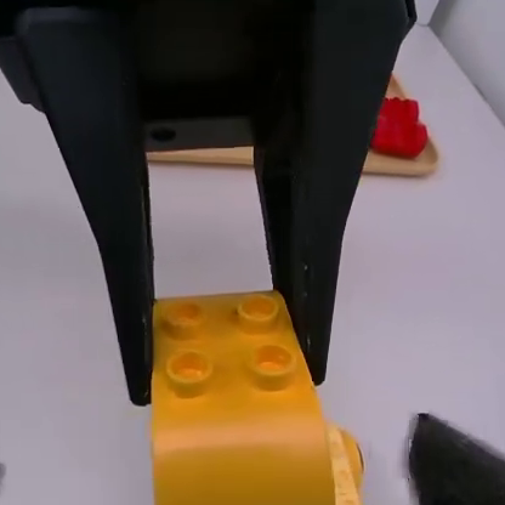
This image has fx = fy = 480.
Input: Need the left-right offset of the block wrt the fingertips. Report lengths in metres.
Output: right: 0.007 metres
Input: Where along the depth axis is the block, counting from the camera? Report lengths in metres.
Output: ~0.083 metres
